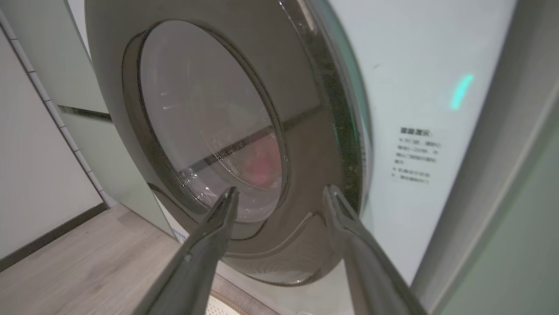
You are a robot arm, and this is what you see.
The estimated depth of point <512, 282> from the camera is 18.1 centimetres.
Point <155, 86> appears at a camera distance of 34.1 centimetres.
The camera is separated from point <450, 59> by 12.9 centimetres.
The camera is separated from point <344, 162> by 17.5 centimetres.
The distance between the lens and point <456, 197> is 19.0 centimetres.
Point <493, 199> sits 16.6 centimetres from the camera.
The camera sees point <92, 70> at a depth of 42.7 centimetres.
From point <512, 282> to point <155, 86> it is 49.7 centimetres.
